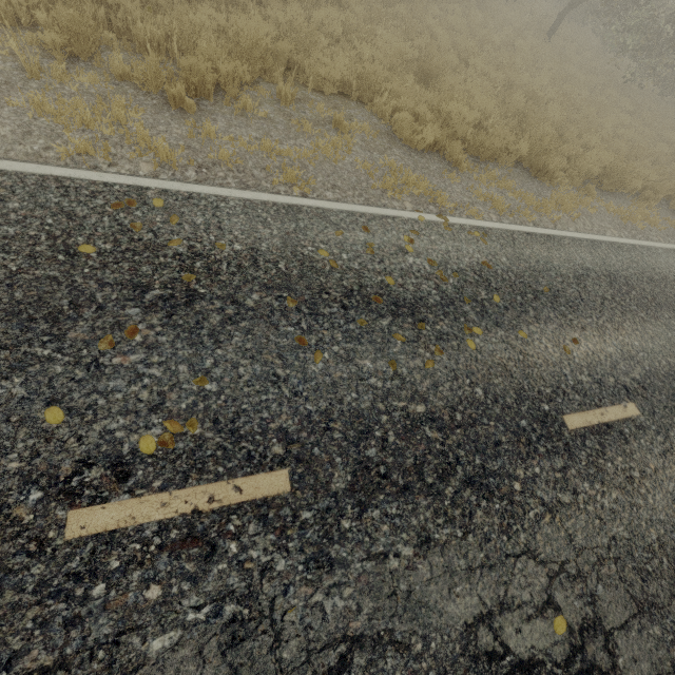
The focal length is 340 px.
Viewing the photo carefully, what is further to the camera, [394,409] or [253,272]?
[253,272]

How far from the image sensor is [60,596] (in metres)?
2.06

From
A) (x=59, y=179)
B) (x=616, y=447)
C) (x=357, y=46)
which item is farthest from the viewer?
(x=357, y=46)

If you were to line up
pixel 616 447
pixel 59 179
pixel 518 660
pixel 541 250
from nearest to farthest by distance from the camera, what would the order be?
pixel 518 660
pixel 59 179
pixel 616 447
pixel 541 250

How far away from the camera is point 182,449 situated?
267cm

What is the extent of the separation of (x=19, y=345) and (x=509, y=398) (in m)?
4.84

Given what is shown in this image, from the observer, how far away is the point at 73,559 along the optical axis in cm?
216

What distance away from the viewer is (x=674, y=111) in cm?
1725

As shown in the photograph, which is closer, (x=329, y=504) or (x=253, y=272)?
(x=329, y=504)

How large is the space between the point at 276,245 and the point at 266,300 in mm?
883

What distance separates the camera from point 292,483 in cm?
280

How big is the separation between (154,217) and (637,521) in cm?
640

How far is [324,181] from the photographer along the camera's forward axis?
5.46m

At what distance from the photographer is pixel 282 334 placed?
349 cm

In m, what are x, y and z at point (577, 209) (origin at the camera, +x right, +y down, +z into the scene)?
(5.85, -3.13, 8.23)

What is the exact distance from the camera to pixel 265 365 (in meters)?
3.26

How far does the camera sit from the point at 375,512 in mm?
2906

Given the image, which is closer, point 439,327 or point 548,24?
point 439,327

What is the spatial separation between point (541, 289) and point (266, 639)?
576 centimetres

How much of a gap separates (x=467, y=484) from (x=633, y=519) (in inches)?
85.1

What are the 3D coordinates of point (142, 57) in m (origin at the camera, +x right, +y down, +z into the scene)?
(-3.23, -4.65, 5.61)

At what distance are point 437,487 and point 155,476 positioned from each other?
2.43m

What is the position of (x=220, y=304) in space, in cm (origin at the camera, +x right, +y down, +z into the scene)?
(-119, -34, 346)
